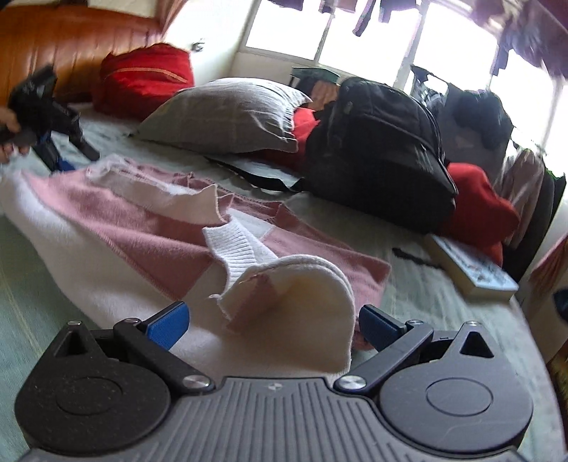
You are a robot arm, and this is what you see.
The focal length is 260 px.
(1) Is the point at (85,70) more distant from the camera than 0.5 m? Write 1 for yes and 0 for no.
Solution: 1
(2) Check whether the point at (223,125) lies at a greater depth than the point at (191,45). Write 1 for yes and 0 for no.
Solution: 0
(3) Which lies at the greater depth: the point at (328,75) or the point at (244,154)?
Solution: The point at (328,75) is further away.
(4) depth from camera for the point at (379,60)
Solution: It's 1.822 m away.
(5) Tell me the distance from the viewpoint to the point at (287,319).
Solution: Approximately 0.181 m.
(6) Using depth, how far is the point at (85,70) from the point at (223,125)?
Solution: That's roughly 1.068 m.
(7) I'm wondering how far the point at (191,45) is from the point at (287,319).
Solution: Close to 2.238 m.
(8) Between the point at (328,75) and the point at (244,154), how far is it?
Solution: Looks like 1.302 m.
